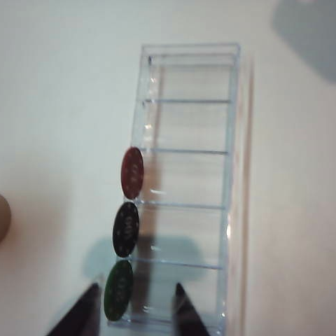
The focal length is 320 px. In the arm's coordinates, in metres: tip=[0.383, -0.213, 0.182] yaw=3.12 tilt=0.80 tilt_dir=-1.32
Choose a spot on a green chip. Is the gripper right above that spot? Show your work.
Green chip: at (119, 299)
Where the gripper would land: (205, 271)
Offset right in the image ~ -0.053 m
Offset up in the image ~ -0.017 m
Image right, in the arm's axes = (cos(yaw), sin(yaw)) = (cos(3.12), sin(3.12)) = (-1.000, 0.022)
Image up, in the arm's axes = (-sin(yaw), cos(yaw)) = (-0.022, -1.000)
Move = offset right * image right + offset up * image up = -0.053 * (-1.000, 0.022) + (-0.017) * (-0.022, -1.000) = (0.053, 0.016) m
Target = tip + move = (0.383, -0.213) + (0.053, 0.016) = (0.436, -0.197) m
Length of the move = sqrt(0.053**2 + 0.016**2) = 0.055 m
Lined up (within 0.02 m)? 0.055 >= 0.02, so no
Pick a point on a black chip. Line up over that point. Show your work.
Black chip: at (125, 228)
Where the gripper would land: (205, 271)
Offset right in the image ~ -0.050 m
Offset up in the image ~ 0.028 m
Image right, in the arm's axes = (cos(yaw), sin(yaw)) = (cos(3.12), sin(3.12)) = (-1.000, 0.022)
Image up, in the arm's axes = (-sin(yaw), cos(yaw)) = (-0.022, -1.000)
Move = offset right * image right + offset up * image up = -0.050 * (-1.000, 0.022) + 0.028 * (-0.022, -1.000) = (0.049, -0.029) m
Target = tip + move = (0.383, -0.213) + (0.049, -0.029) = (0.432, -0.242) m
Length of the move = sqrt(0.049**2 + (-0.029)**2) = 0.057 m
Lined up to begin with (within 0.02 m)? 0.057 >= 0.02, so no
